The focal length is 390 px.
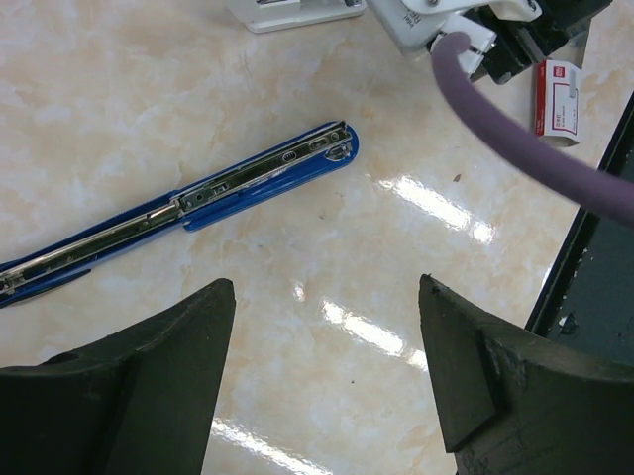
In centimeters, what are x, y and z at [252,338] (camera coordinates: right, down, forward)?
(-5.4, 7.8, 29.7)

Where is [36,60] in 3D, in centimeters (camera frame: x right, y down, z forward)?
(-21.7, -13.5, 29.0)

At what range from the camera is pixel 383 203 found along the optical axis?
0.319m

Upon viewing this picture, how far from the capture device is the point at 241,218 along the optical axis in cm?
30.3

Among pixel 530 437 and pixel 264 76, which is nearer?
pixel 530 437

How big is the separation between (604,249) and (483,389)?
33.5 cm

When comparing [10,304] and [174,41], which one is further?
[174,41]

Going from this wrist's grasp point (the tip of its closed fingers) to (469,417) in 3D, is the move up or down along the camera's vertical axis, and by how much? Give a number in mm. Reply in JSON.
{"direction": "down", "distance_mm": 25}

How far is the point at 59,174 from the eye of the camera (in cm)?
28.7

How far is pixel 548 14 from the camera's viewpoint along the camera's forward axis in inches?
7.17

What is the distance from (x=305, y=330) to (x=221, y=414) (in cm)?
8.9

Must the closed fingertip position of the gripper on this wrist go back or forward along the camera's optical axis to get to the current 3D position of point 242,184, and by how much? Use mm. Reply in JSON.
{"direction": "forward", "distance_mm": 130}

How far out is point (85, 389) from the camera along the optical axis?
6.0cm

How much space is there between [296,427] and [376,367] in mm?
77

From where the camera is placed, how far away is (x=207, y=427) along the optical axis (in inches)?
4.62

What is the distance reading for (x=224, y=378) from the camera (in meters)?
0.292

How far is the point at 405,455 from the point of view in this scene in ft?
1.005

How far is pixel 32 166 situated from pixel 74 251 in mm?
82

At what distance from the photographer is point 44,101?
28.9 cm

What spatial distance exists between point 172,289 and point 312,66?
0.211 meters

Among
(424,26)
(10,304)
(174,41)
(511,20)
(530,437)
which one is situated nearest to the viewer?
(530,437)

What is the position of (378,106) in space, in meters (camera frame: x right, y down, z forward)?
(0.048, -0.111, 0.324)

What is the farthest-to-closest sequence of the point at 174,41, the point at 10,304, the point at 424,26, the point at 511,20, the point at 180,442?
the point at 174,41, the point at 10,304, the point at 511,20, the point at 424,26, the point at 180,442

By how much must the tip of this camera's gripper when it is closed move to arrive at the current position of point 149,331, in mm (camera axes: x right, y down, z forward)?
(-43, 3, -56)

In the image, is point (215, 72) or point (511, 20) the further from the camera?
point (215, 72)

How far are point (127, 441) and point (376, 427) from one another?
270 mm

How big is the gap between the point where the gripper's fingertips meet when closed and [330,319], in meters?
0.163
